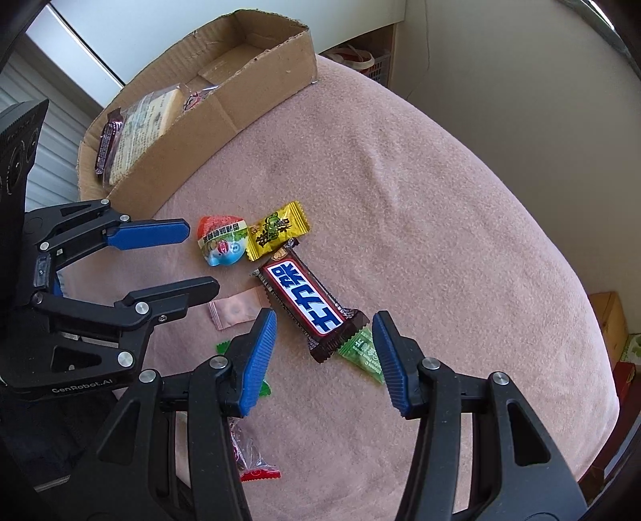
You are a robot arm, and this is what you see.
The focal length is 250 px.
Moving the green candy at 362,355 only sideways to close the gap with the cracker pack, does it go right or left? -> left
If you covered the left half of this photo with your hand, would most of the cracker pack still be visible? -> no
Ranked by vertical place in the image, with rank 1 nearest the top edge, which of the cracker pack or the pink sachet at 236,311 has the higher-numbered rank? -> the pink sachet
